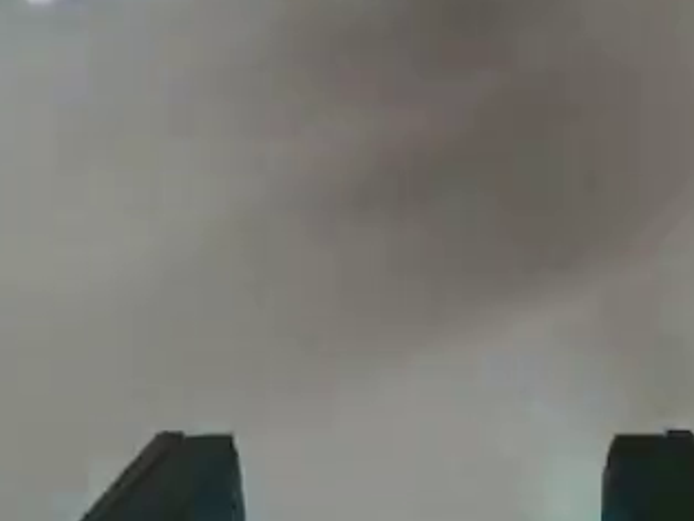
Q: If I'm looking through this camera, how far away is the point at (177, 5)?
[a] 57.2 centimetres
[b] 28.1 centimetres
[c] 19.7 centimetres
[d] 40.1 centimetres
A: d
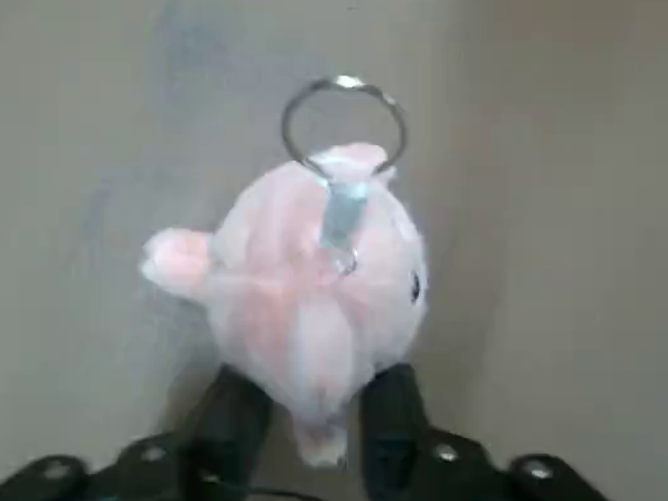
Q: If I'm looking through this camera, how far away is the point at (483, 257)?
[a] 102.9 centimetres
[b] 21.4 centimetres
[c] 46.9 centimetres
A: b
